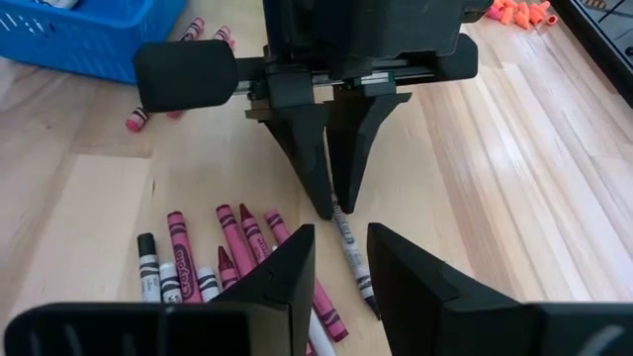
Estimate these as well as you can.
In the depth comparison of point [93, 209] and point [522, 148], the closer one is point [93, 209].
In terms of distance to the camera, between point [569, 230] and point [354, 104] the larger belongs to point [569, 230].
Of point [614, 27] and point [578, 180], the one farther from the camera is point [614, 27].
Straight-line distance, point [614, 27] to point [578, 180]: 28.8 cm.
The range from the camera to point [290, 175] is 21.2 cm.
